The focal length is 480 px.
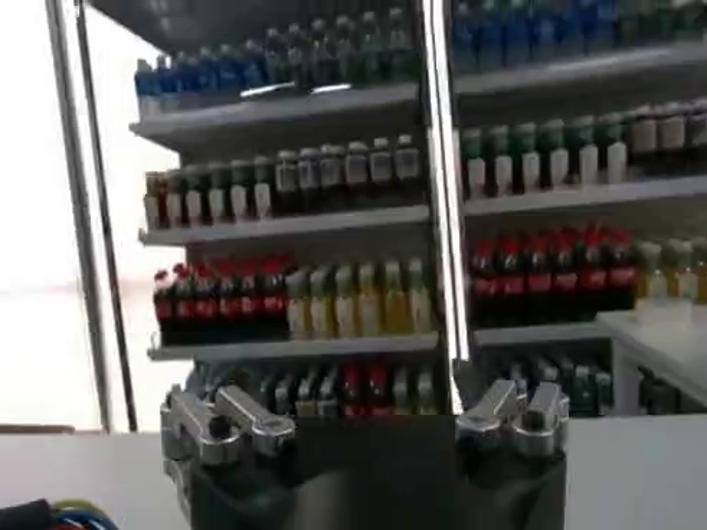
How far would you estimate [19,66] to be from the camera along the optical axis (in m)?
2.169

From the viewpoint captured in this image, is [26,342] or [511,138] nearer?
[511,138]

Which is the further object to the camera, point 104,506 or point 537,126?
point 537,126

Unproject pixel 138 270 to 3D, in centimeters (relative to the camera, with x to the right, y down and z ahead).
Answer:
(-97.8, 2.4, 215.8)

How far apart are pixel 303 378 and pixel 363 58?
0.987 meters

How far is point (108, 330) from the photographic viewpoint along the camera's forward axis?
7.193 ft

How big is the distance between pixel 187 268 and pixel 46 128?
1.244 m

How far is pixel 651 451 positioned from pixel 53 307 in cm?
248.9

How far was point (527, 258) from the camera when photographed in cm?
131.2

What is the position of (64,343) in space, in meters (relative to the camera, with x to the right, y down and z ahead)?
(-1.399, 0.379, 2.269)

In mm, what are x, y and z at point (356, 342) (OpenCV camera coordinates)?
(8, 218, 1350)

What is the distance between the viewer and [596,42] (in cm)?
129.9

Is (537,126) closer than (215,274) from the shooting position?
Yes

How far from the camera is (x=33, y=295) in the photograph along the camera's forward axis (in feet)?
7.458

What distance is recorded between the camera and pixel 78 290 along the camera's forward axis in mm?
2225

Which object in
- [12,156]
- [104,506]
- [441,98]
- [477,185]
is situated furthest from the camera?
[12,156]

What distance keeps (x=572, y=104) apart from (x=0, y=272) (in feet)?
8.510

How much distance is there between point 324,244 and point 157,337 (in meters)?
0.635

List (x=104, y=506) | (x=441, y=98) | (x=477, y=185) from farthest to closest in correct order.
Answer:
(x=477, y=185) > (x=441, y=98) > (x=104, y=506)

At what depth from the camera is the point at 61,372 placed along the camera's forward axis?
7.504 feet

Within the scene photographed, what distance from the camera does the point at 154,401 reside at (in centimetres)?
220.4

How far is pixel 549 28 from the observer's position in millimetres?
1307

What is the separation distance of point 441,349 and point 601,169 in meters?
0.651
